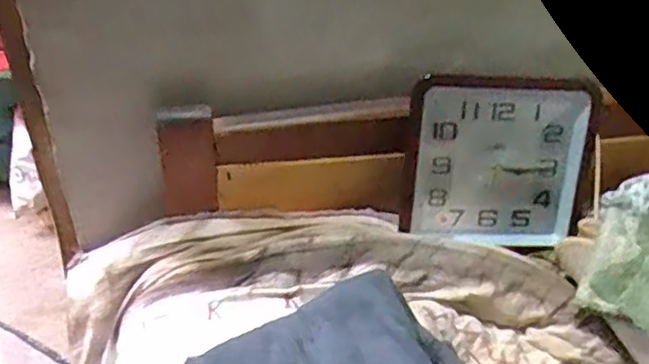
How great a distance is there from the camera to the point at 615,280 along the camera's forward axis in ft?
2.799

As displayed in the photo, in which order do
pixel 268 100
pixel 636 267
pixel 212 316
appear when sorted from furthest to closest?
1. pixel 268 100
2. pixel 212 316
3. pixel 636 267

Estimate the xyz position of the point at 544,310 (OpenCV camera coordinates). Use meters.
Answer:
(0.319, 0.186, 0.923)

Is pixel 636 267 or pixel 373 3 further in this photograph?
pixel 373 3

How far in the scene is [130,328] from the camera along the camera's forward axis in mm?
1017

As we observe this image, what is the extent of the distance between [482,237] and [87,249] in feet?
2.312

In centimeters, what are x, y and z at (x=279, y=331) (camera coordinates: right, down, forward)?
(-5.3, 17.9, 76.2)

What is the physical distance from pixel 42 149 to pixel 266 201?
1.217ft

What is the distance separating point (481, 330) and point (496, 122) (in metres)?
0.335

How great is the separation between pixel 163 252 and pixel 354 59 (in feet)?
1.674

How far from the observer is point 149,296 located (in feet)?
3.389

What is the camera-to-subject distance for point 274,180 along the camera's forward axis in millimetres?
1073

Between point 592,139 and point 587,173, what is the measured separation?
56mm

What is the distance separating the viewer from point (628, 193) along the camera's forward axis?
112.3 cm

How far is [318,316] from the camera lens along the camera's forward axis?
0.771 metres

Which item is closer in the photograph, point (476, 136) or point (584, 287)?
point (584, 287)

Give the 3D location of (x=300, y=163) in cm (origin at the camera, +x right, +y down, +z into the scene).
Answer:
(-4.1, -3.1, 107.1)

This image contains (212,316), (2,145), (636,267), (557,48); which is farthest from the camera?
(2,145)

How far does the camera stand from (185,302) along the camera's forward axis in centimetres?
99.9

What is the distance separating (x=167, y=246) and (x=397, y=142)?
0.420 metres

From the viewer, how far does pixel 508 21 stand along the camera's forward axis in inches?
43.80

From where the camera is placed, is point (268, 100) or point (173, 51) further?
point (268, 100)

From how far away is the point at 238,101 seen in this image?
132.6 cm
